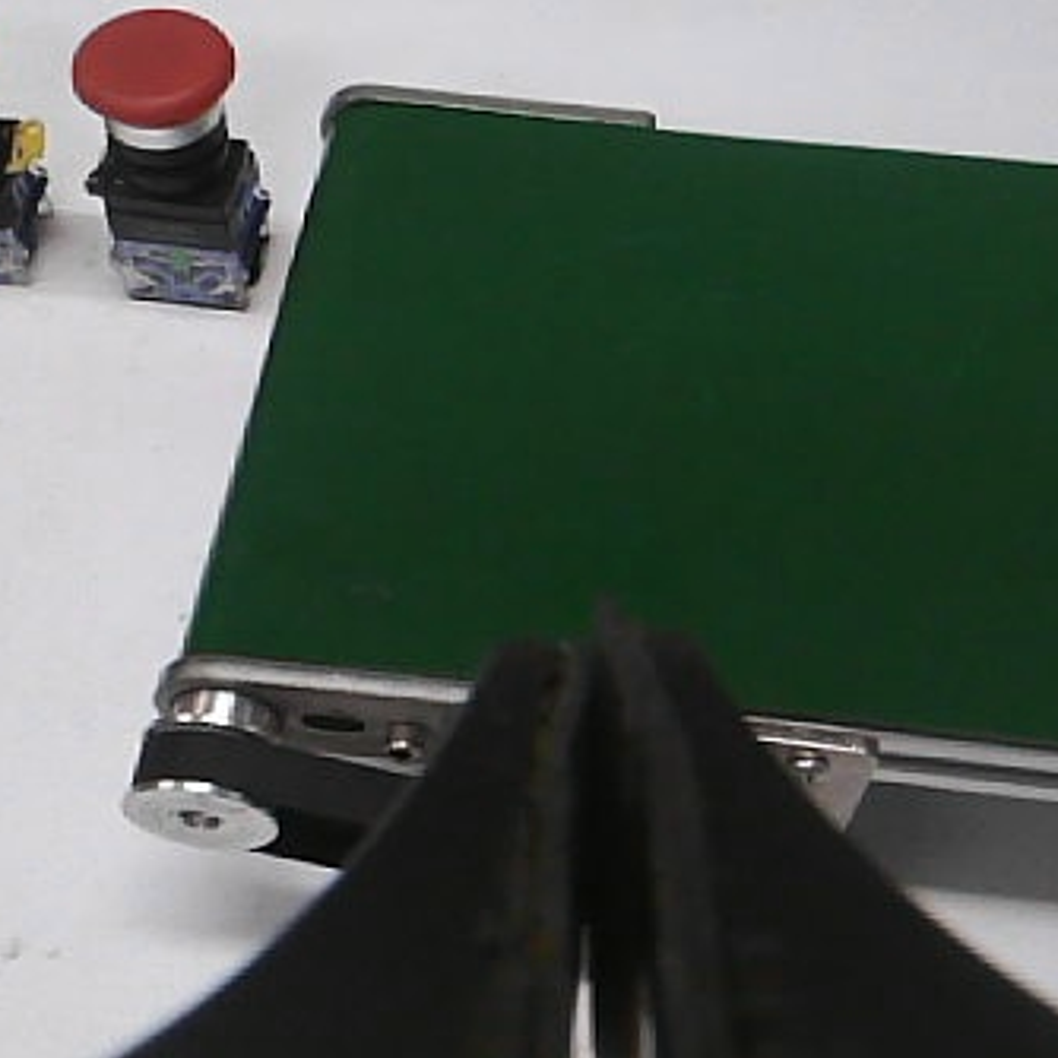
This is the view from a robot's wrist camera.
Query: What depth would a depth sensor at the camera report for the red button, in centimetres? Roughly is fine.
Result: Roughly 37 cm from the viewpoint.
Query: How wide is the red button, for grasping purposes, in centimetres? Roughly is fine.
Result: About 4 cm across.
